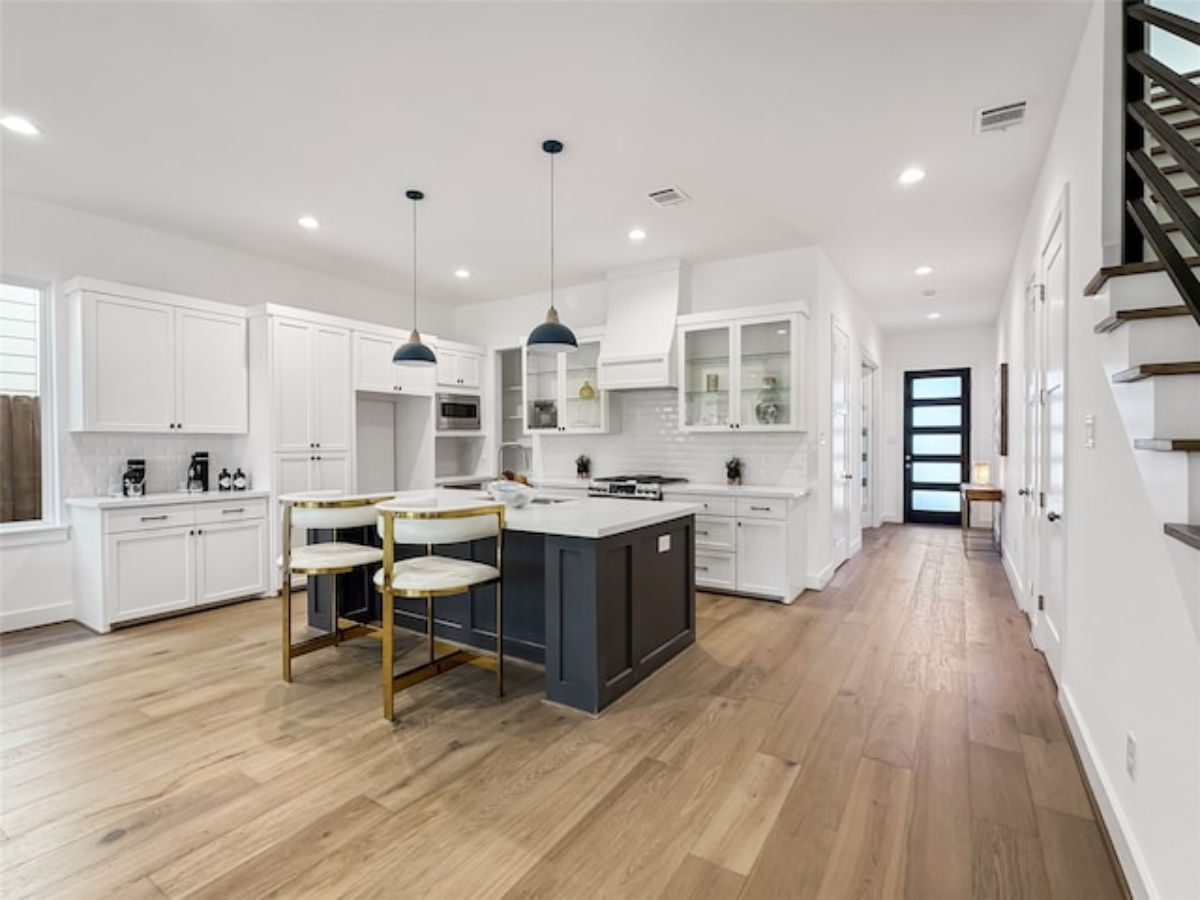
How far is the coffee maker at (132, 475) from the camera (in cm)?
445.3
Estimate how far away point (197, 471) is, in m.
4.809
